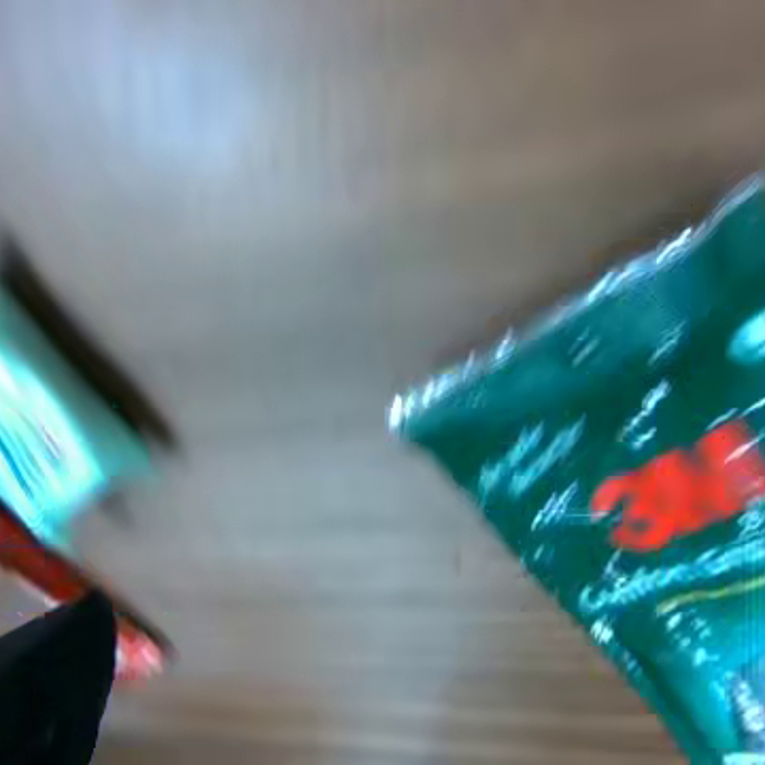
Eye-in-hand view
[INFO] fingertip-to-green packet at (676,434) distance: 16 cm
